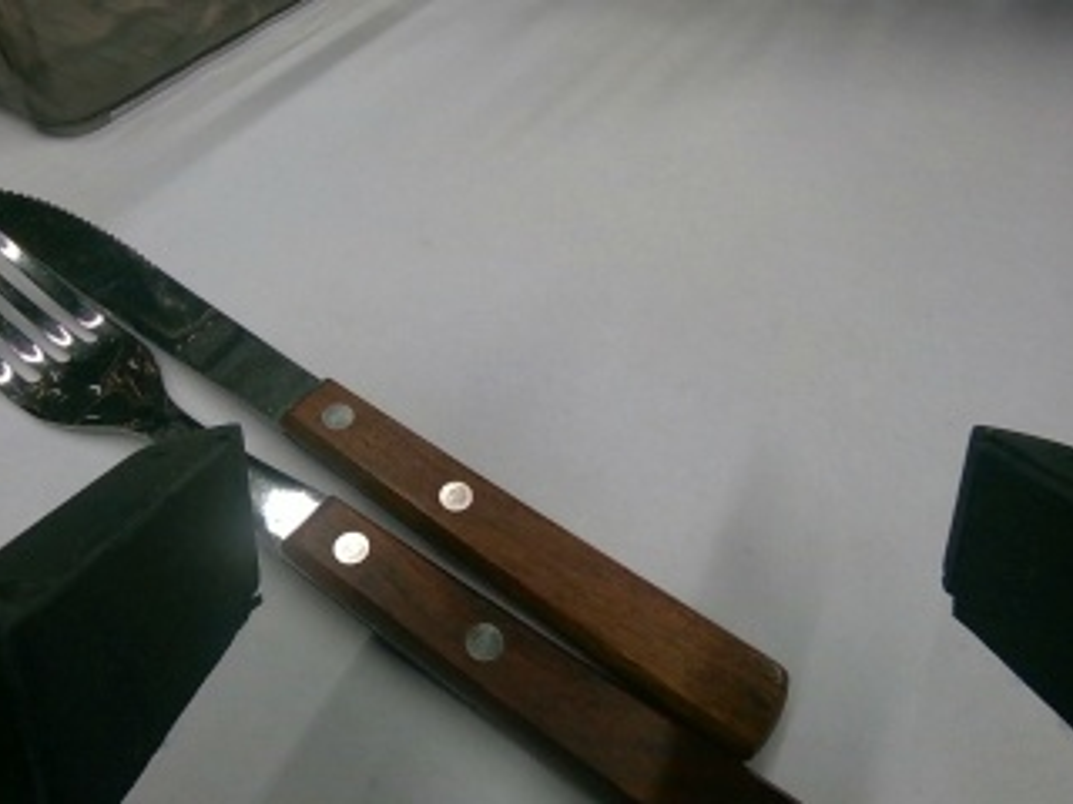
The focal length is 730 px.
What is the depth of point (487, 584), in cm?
12.3
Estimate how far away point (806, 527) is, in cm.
14.0
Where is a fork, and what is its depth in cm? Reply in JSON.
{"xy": [72, 366], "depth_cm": 14.2}
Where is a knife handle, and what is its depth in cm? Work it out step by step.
Pixel: (672, 654)
Edges: (302, 402), (774, 722)
Size in the image = √((774 - 302)² + (722 - 402)²) = 570 px
Real size ≈ 9.6 cm
Distance from the camera = focal length · real size / size in the image = 730 · 9.6 / 570 = 12.3 cm
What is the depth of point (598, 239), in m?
0.18
